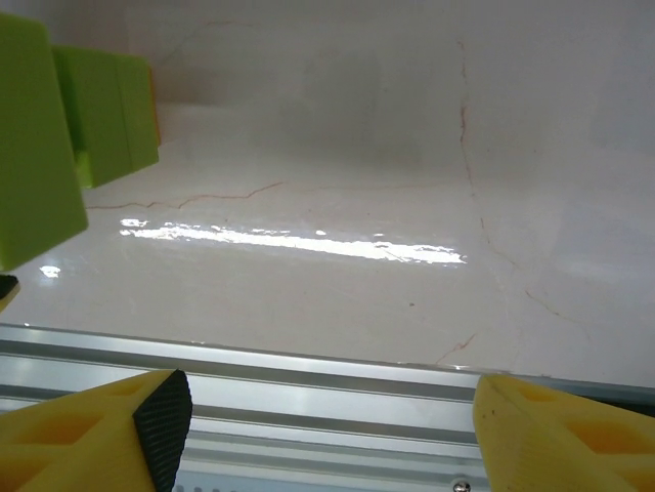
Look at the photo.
1. Tell me how the hand must move, in its own frame, to be at the small green brick seen at (x=133, y=71).
left by 2.8 inches; up by 2.5 inches; forward by 3.3 inches
2. What's the approach-axis offset to the square lime-green brick seen at (x=42, y=207) from the fingertips?
approximately 0.8 inches
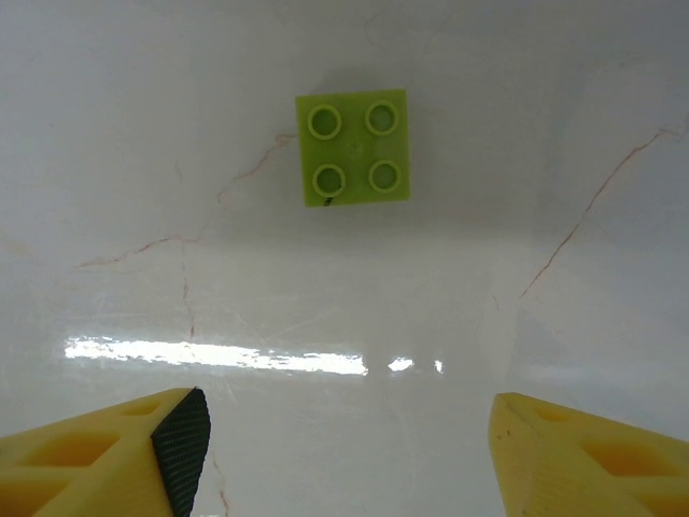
3. Tell me how the hand must move, in its own frame, to be at the square lime-green brick.
right by 0.0 inches; up by 2.0 inches; forward by 2.2 inches
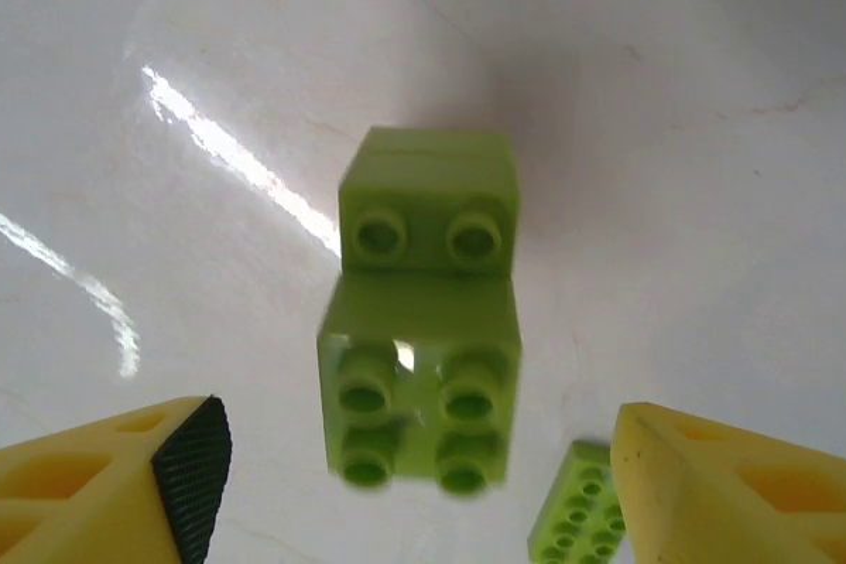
4. Tell me how the hand must move, in its own frame, to be at the big oblong green brick seen at (x=418, y=209).
left by 0.0 inches; up by 1.2 inches; forward by 0.7 inches
